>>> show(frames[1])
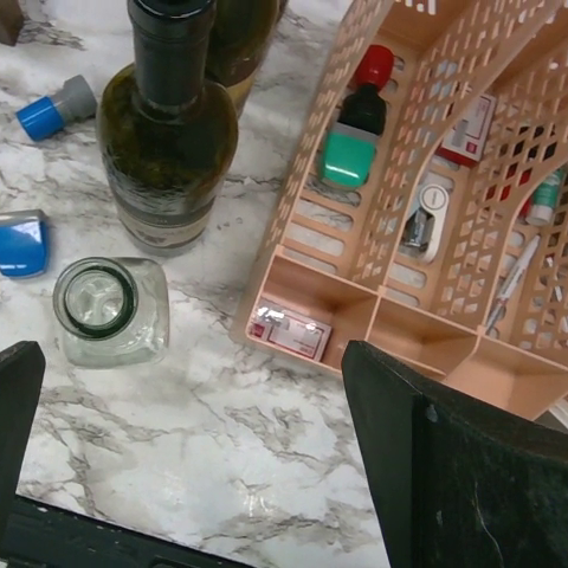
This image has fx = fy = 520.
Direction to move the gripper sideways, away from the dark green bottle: right.
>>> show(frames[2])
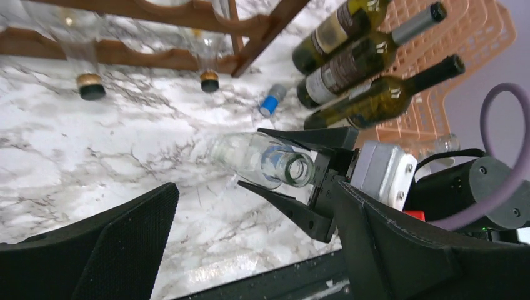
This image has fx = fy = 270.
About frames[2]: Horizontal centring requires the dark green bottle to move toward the left.
